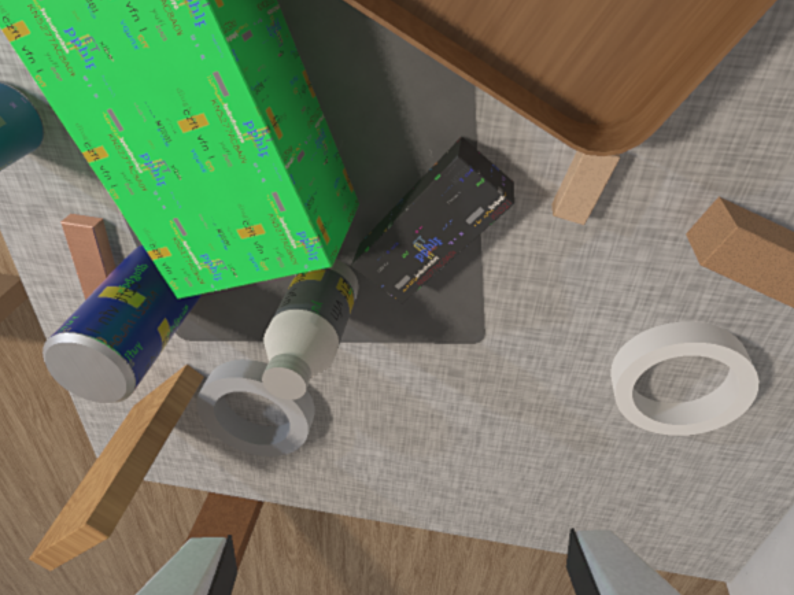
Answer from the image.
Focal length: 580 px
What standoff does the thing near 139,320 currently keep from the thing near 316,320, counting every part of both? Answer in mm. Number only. 82
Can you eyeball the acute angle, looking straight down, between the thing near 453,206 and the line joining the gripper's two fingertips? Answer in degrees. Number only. 50
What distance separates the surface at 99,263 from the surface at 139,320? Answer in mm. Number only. 104
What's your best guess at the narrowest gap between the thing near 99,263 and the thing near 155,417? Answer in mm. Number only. 86
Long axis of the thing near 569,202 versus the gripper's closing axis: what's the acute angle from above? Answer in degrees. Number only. 75
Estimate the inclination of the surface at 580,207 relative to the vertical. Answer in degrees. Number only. 90
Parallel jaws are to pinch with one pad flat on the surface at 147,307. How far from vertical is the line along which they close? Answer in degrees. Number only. 90
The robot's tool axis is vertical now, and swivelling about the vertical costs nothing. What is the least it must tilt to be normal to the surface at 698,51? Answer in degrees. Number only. 90
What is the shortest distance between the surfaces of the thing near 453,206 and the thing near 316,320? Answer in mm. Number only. 24
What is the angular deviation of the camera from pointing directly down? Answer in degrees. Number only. 38
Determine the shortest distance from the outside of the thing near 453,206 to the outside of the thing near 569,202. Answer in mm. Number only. 30
